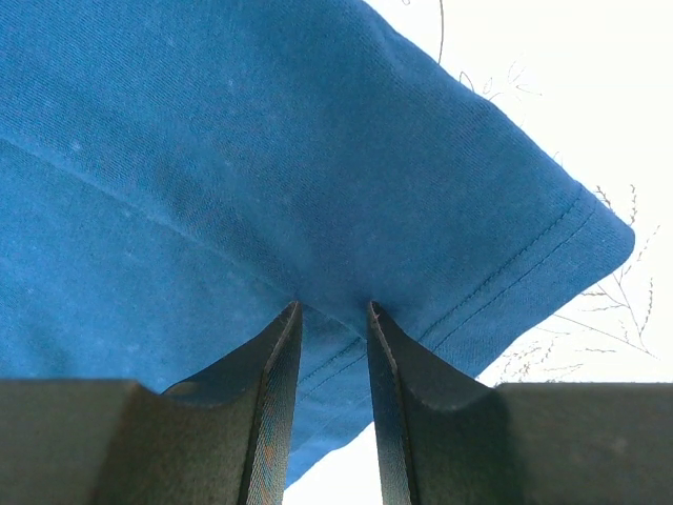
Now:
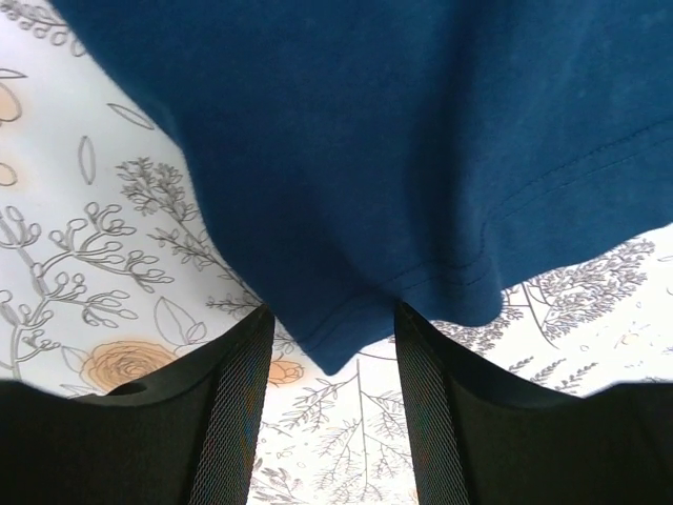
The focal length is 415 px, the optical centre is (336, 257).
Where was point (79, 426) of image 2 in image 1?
on the gripper
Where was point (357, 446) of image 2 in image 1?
out of view
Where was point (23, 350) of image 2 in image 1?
out of view
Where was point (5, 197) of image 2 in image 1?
out of view
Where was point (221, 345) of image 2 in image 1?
on the gripper
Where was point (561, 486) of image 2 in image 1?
on the gripper
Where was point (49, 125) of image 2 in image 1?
out of view
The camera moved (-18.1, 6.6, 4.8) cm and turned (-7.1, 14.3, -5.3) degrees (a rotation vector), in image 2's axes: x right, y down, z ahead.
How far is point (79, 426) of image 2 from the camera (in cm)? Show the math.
In image 1: it moves with the camera, so can't triangulate
Estimated depth ≈ 4.3 cm
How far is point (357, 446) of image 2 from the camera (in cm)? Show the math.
In image 1: out of view, so can't triangulate
Estimated depth ≈ 22.5 cm
